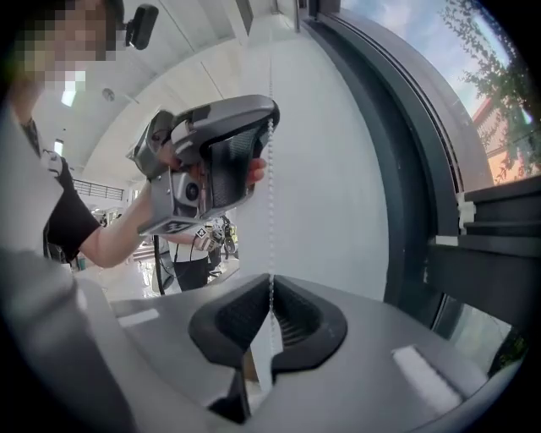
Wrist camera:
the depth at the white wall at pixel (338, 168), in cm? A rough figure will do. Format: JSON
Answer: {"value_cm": 17}
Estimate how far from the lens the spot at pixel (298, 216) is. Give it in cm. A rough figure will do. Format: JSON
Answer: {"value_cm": 17}
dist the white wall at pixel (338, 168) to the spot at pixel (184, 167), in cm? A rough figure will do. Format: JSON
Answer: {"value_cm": 20}
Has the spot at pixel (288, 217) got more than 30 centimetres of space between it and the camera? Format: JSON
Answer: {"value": false}
